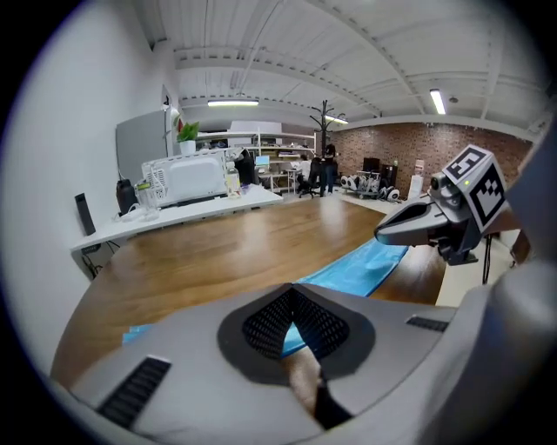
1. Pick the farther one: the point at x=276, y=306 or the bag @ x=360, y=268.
The bag @ x=360, y=268, it's more distant.
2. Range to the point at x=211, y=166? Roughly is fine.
Around 0.6 meters.
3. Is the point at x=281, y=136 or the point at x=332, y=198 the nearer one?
The closer one is the point at x=332, y=198.
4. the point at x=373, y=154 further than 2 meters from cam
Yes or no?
Yes
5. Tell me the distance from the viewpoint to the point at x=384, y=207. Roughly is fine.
2.8 meters.
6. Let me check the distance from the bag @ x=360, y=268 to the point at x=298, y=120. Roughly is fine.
About 4.8 meters.
